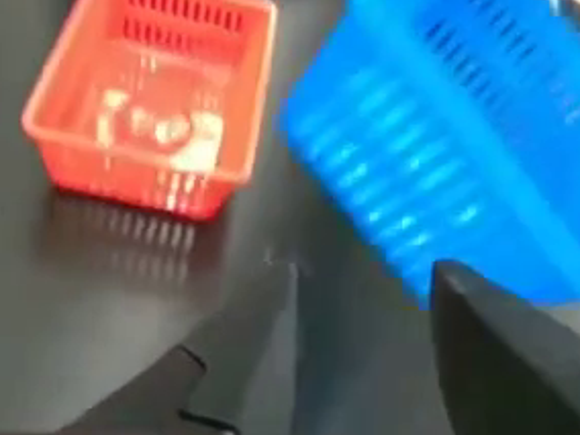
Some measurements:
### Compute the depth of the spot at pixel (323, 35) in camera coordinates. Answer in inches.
20.5 in

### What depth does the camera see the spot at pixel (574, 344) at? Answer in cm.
7.3 cm

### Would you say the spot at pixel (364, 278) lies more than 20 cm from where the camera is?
yes

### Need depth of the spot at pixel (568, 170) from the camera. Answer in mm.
270 mm

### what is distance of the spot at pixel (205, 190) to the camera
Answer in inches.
13.9 in

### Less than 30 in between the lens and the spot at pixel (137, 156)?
yes

